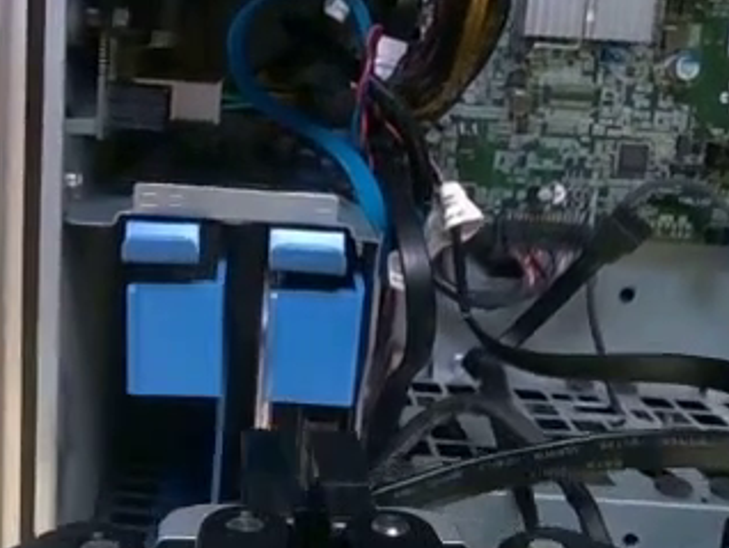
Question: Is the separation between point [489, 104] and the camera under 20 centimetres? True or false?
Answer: False

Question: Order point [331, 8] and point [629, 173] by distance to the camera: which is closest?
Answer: Point [331, 8]

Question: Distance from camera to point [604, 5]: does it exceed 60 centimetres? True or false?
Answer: False

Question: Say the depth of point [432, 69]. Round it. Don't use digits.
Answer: Twenty-six centimetres

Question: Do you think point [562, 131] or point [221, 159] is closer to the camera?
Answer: Point [221, 159]

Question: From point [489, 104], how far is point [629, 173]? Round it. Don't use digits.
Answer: Six centimetres

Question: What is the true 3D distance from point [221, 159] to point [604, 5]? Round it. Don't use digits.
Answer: Sixteen centimetres

